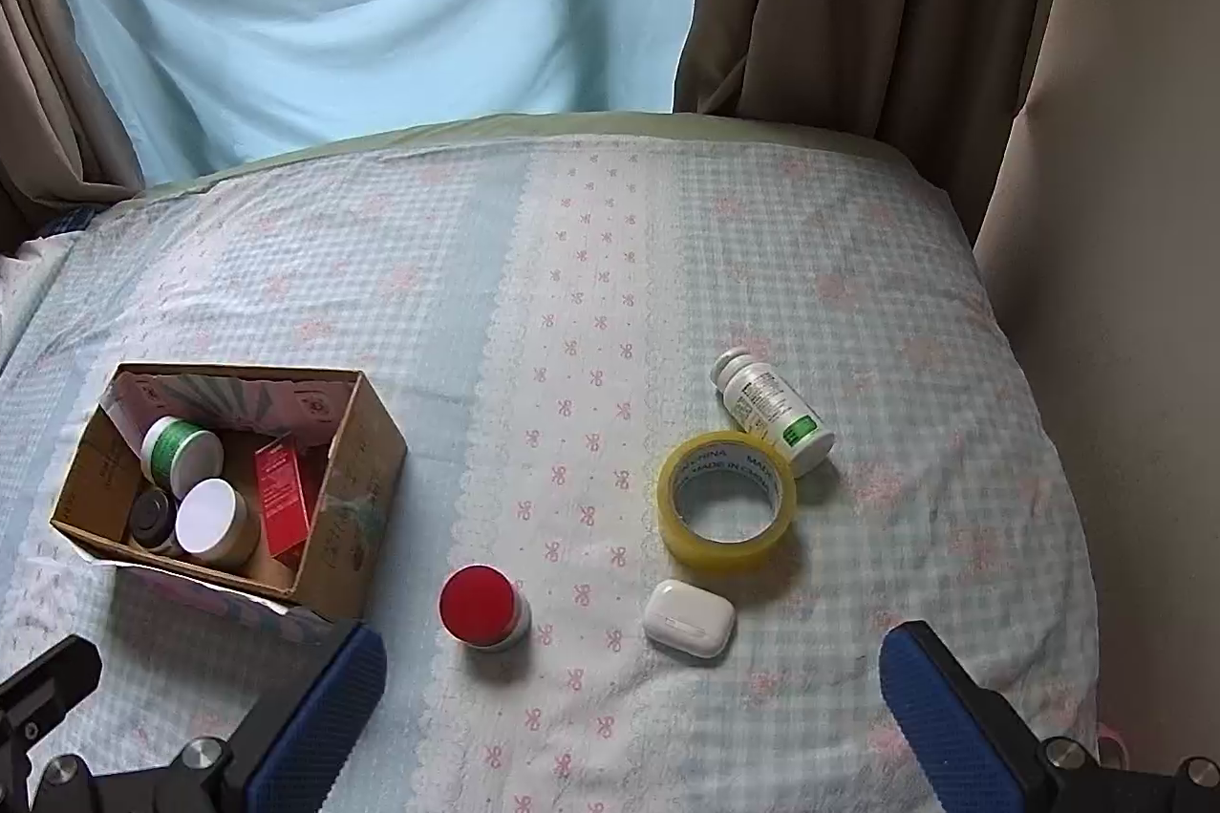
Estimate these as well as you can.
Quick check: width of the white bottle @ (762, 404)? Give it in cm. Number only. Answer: 4.8
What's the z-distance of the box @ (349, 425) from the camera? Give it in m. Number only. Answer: 0.366
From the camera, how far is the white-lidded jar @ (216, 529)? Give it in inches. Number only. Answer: 15.2
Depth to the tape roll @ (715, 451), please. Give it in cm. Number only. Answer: 42.3
